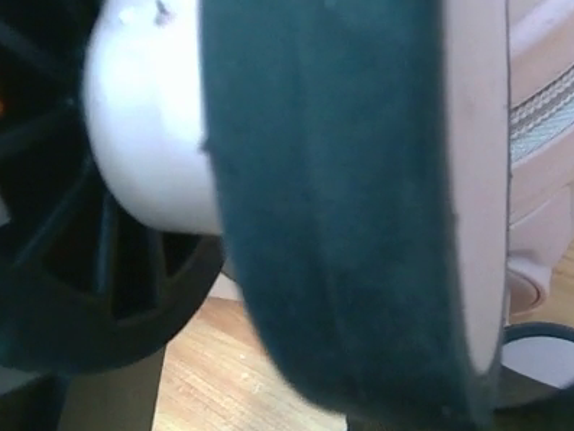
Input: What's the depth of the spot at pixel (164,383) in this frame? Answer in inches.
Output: 10 in
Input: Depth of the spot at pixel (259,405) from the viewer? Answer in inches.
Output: 9 in
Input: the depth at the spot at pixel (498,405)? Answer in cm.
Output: 4 cm
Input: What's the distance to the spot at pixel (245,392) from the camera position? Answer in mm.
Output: 243 mm
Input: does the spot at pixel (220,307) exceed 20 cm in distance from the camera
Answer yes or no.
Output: yes
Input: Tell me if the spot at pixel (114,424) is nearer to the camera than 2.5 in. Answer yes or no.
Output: no
